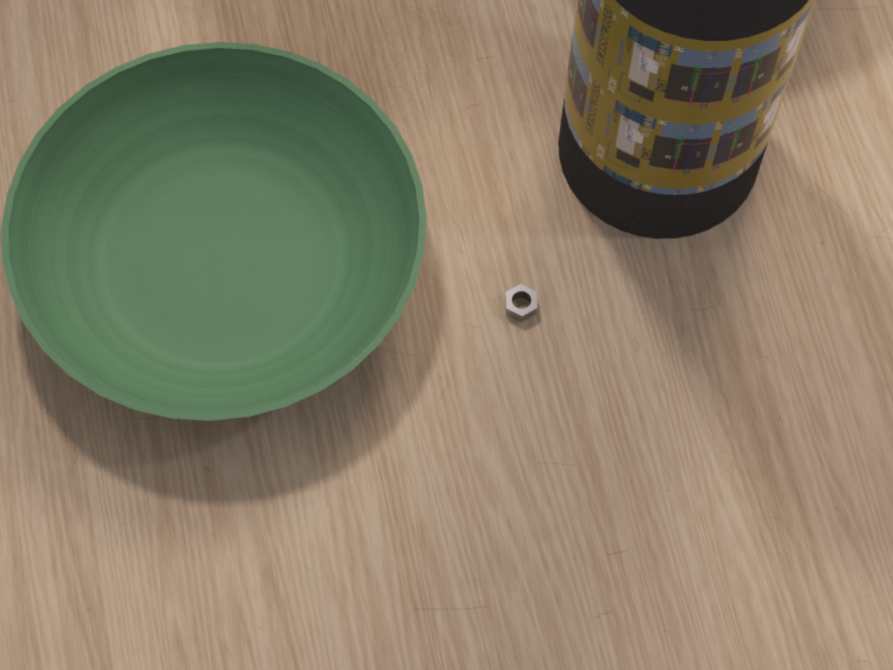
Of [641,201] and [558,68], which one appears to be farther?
[558,68]

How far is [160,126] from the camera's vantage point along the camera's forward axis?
83.0 cm

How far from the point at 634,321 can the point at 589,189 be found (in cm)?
5.9

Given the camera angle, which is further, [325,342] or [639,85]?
[325,342]

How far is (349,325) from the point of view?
0.791 m

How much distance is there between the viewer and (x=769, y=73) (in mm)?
720

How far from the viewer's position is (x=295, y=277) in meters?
0.812

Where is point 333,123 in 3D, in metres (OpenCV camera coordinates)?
(-0.048, -0.090, 0.823)

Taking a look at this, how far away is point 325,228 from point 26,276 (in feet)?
0.415

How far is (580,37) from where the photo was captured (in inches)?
29.26

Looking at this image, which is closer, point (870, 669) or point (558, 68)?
point (870, 669)

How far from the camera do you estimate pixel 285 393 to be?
76.6 centimetres

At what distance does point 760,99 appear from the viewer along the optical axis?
2.414 ft

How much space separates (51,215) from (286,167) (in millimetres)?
102

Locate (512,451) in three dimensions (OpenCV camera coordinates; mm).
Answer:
(27, 47, 786)

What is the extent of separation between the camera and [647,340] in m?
0.807

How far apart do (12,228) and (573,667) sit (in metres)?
0.286
